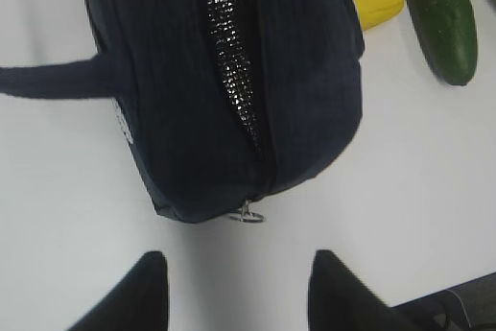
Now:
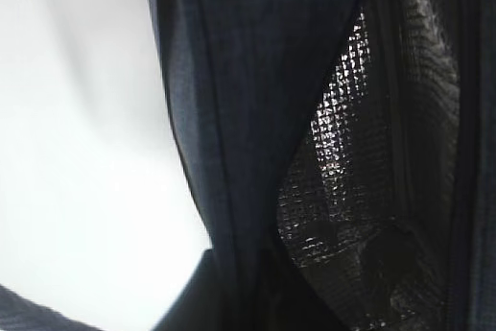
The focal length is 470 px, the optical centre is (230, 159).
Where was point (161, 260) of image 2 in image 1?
[69, 218]
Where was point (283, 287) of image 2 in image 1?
on the gripper
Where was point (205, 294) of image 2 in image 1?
on the gripper
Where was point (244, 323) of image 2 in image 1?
on the gripper
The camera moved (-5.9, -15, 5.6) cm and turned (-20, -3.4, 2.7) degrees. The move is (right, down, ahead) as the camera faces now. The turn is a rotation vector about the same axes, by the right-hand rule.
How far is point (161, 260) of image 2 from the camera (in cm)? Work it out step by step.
In image 1: (69, 218)
Lens distortion: small
With the camera's turn undone = (69, 218) rotated by (20, 3.4, -2.7) degrees = (97, 59)
Parallax in y = 59 - 260 = -201 px
Pixels from centre = 59 - 159 = -100 px
Depth = (focal length · move down - pixels from centre · move ahead) / parallax = (470 · (-15) - (-100) · 5.6) / (-201) = (-7050 - (-560)) / (-201) = -6490 / (-201) = 32.3 cm
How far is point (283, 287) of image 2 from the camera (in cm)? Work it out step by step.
In image 1: it moves with the camera, so can't triangulate
Estimated depth ≈ 9.5 cm
